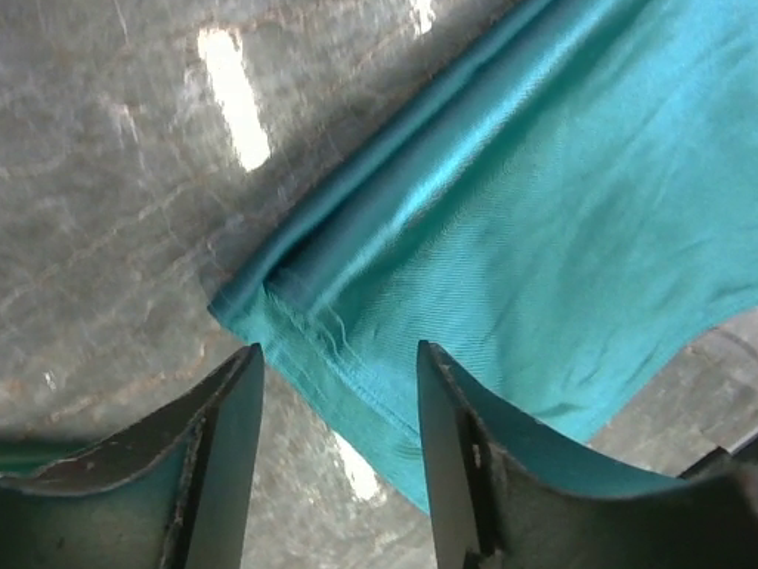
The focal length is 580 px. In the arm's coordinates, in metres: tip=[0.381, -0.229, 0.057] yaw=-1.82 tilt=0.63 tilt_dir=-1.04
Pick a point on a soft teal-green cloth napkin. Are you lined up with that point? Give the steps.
Soft teal-green cloth napkin: at (565, 212)
Where the gripper would land if lowered straight down: (300, 315)
Error right in the picture ≈ 0.129 m
Error up in the picture ≈ 0.004 m
Picture right, in the arm's axes = (cos(yaw), sin(yaw)) = (cos(-1.82), sin(-1.82)) = (-0.247, -0.969)
Picture up, in the arm's axes = (-sin(yaw), cos(yaw)) = (0.969, -0.247)
Move = error right × picture right + error up × picture up = 0.129 × (-0.247, -0.969) + 0.004 × (0.969, -0.247) = (-0.028, -0.126) m
Target = tip + move = (0.381, -0.229) + (-0.028, -0.126) = (0.353, -0.355) m
Distance to move = √((-0.028)² + (-0.126)²) = 0.129 m
Lined up (within 0.02 m)? 0.129 ≥ 0.02, so no
